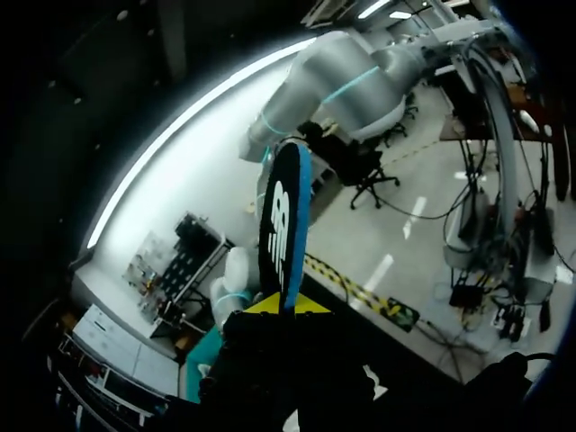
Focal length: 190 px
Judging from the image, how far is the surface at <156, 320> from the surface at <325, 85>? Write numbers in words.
Three hundred eighty-one centimetres.
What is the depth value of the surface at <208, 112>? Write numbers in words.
Two hundred fifty-nine centimetres.
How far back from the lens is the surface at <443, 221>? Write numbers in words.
One hundred sixteen centimetres.
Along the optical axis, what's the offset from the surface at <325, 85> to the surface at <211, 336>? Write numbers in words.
Forty-three centimetres.
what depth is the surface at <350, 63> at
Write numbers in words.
Eighteen centimetres.
